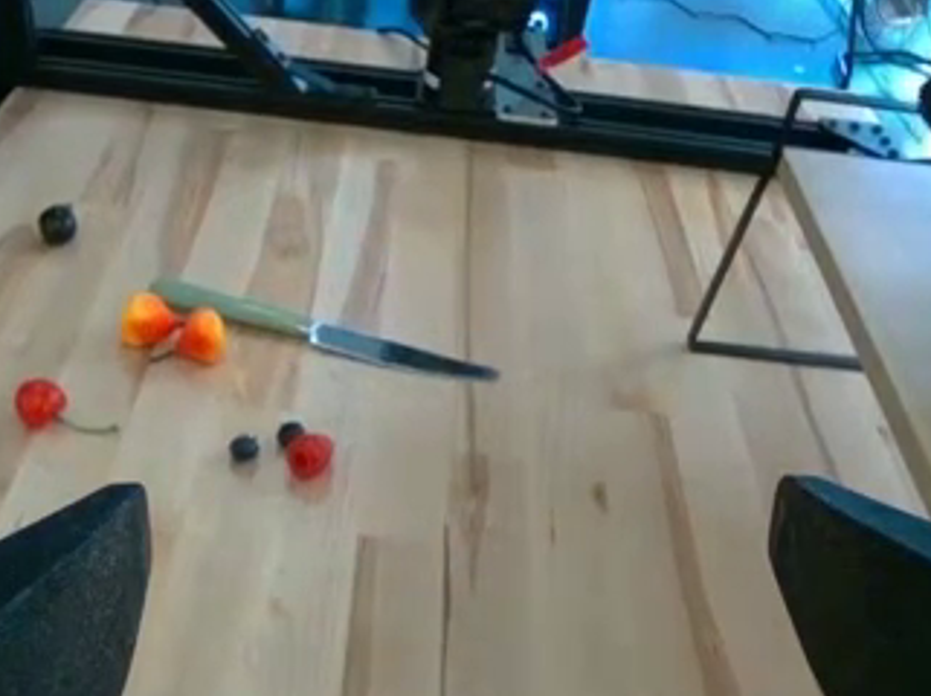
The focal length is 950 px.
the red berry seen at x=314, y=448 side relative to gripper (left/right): Left.
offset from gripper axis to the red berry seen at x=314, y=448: Left: 5.3 cm and down: 15.2 cm.
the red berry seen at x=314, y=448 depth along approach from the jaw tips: 35.2 cm.
